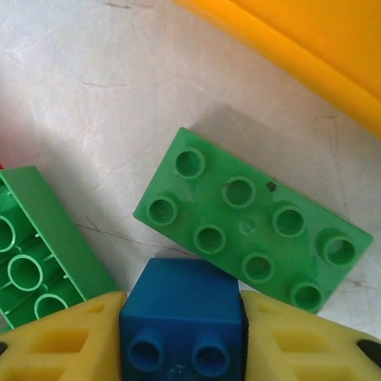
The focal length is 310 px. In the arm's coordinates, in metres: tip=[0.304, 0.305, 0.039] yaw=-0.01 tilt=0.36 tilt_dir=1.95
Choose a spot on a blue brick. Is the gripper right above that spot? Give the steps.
Blue brick: at (183, 313)
Where the gripper would land: (180, 309)
Error right in the picture: about 0.003 m
Error up in the picture: about 0.007 m
Picture right, in the arm's axes = (cos(yaw), sin(yaw)) = (cos(-0.01), sin(-0.01)) = (1.000, -0.010)
Picture up, in the arm's axes = (-sin(yaw), cos(yaw)) = (0.010, 1.000)
Move = error right * picture right + error up * picture up = 0.003 * (1.000, -0.010) + 0.007 * (0.010, 1.000) = (0.003, 0.007) m
New position = tip + move = (0.304, 0.305) + (0.003, 0.007) = (0.307, 0.312) m
Length of the move = sqrt(0.003^2 + 0.007^2) = 0.008 m
Lined up (within 0.02 m)? 0.008 < 0.02, so yes
